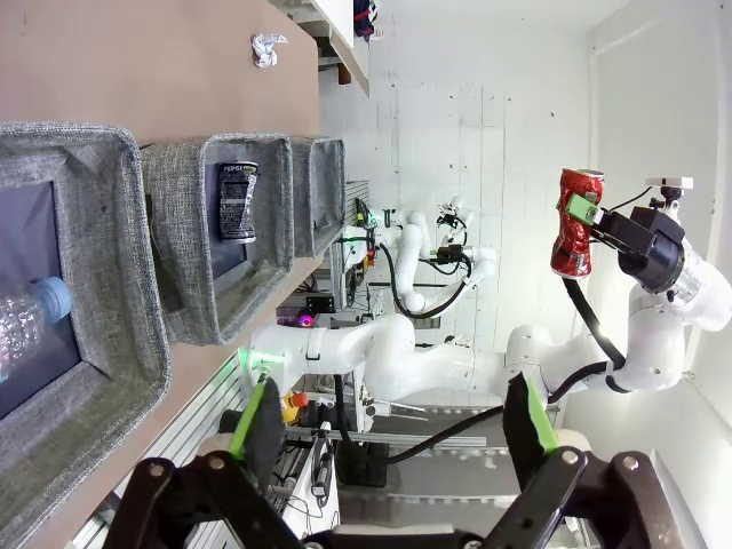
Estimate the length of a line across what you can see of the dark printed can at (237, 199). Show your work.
Real size ≈ 11.4 cm
Opposite edges: (237, 162), (237, 243)
Apparent size = 243 - 162 = 81 px
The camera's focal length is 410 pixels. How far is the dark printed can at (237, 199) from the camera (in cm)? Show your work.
Distance from the camera = focal length × real size / apparent size = 410 × 11.4 / 81 = 57.7 cm
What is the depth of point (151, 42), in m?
0.356
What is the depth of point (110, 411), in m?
0.285
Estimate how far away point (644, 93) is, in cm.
203.7
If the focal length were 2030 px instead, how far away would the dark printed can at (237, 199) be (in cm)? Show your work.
Distance from the camera = focal length × real size / apparent size = 2030 × 11.4 / 81 = 285.7 cm
